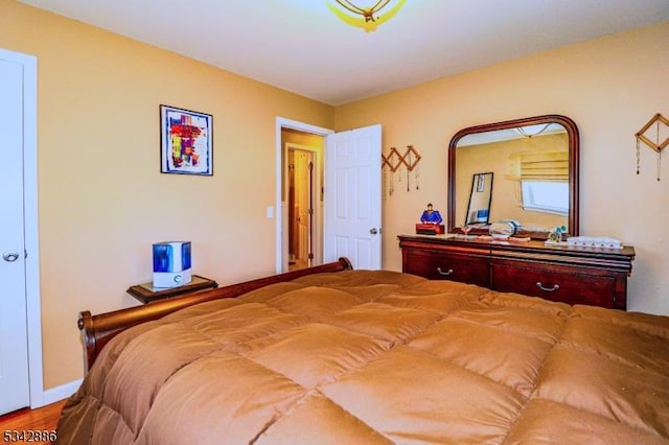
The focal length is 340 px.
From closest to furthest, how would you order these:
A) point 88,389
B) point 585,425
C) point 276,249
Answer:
1. point 585,425
2. point 88,389
3. point 276,249

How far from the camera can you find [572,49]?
2615 millimetres

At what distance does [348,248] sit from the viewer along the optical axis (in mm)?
3879

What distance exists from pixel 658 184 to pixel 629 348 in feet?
6.47

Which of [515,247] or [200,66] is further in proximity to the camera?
[200,66]

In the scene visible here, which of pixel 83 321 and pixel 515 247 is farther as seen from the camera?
pixel 515 247

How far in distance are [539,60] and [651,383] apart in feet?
9.01

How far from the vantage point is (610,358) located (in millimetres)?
971

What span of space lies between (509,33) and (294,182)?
4330 millimetres

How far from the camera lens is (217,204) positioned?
3078mm

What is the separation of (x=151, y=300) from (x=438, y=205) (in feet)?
8.61

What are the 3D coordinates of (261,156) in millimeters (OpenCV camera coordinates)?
(-739, -675, 3416)

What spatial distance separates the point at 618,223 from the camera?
2.47 metres

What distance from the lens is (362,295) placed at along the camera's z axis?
1.67 meters

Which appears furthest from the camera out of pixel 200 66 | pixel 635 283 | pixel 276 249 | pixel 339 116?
pixel 339 116

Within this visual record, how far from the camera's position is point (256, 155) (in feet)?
11.1

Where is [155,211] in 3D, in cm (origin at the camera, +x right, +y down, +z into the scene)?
(-142, -9, 266)

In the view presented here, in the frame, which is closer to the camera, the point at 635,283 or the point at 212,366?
the point at 212,366

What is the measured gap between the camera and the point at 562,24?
90.7 inches

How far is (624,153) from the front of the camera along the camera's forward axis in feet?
8.00

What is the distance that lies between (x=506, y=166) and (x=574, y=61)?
2.99 feet

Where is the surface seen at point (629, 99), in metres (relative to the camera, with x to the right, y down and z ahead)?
(2.12, -0.88, 2.41)

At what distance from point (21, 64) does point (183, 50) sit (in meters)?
1.05
